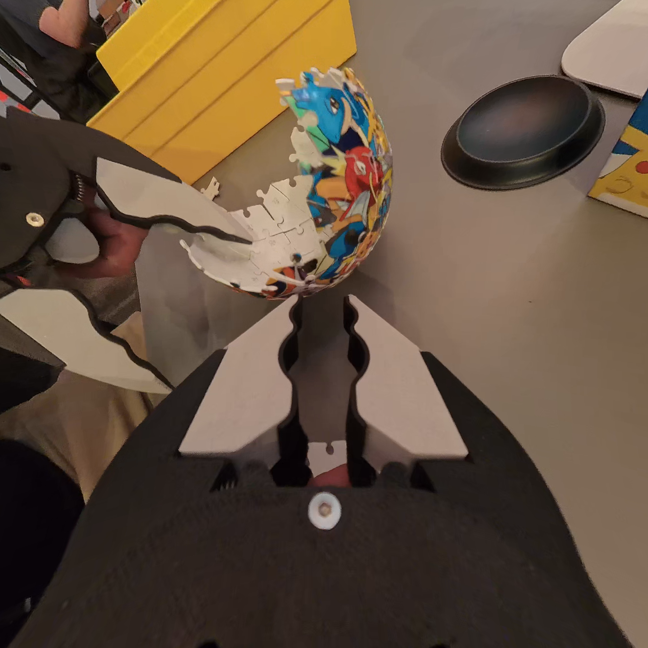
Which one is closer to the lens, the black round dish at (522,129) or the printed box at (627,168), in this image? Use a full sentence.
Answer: From the camera's viewpoint, the closer of the black round dish at (522,129) and the printed box at (627,168) is the printed box.
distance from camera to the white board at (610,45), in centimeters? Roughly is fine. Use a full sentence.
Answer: The white board at (610,45) appears at a camera distance of 18 cm.
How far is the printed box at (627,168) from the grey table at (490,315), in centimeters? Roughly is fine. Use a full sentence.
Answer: From the printed box at (627,168) to the grey table at (490,315) it is 9 cm.
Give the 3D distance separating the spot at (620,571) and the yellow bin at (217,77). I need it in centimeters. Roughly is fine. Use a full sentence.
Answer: The distance separating the spot at (620,571) and the yellow bin at (217,77) is roughly 43 cm.
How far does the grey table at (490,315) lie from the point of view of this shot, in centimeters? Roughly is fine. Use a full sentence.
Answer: Along the camera's viewing axis, the grey table at (490,315) is 16 cm out.
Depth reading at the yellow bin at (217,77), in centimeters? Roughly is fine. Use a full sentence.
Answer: The range from the camera to the yellow bin at (217,77) is 27 cm.
